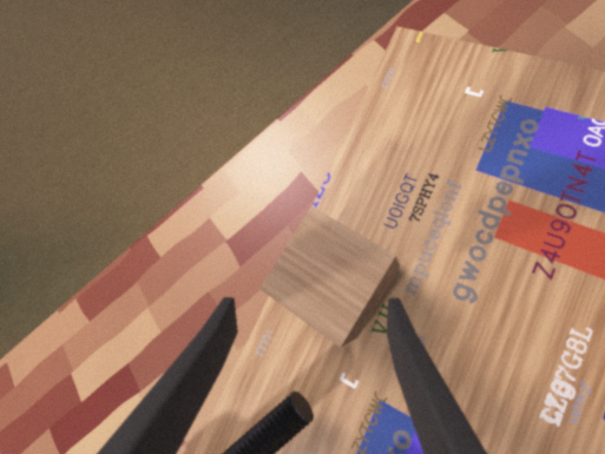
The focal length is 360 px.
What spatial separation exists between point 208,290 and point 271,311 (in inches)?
1.69

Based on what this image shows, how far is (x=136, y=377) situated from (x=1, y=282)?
131.6 cm

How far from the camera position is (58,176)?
1244 mm

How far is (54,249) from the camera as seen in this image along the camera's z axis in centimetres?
117.9

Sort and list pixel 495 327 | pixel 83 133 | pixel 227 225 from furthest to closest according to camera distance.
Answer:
pixel 83 133, pixel 227 225, pixel 495 327

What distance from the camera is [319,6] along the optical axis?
107.3 centimetres

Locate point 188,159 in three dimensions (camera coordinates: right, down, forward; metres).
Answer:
(-0.343, -0.204, 1.099)

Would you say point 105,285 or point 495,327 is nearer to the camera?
point 495,327

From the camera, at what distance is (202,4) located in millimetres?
1220

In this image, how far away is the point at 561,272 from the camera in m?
0.162

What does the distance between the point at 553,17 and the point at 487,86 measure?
0.180 feet

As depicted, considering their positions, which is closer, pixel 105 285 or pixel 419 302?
pixel 419 302

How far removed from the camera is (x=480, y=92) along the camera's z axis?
19.1 centimetres

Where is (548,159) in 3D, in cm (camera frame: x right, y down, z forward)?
(12.7, -3.4, 17.4)

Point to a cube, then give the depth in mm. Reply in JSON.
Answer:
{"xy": [330, 277], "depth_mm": 152}

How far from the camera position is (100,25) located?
1.347 meters

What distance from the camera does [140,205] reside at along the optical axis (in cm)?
111.5

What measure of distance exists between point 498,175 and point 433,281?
65 mm

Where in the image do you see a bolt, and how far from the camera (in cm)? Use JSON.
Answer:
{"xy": [243, 453], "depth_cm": 16.5}
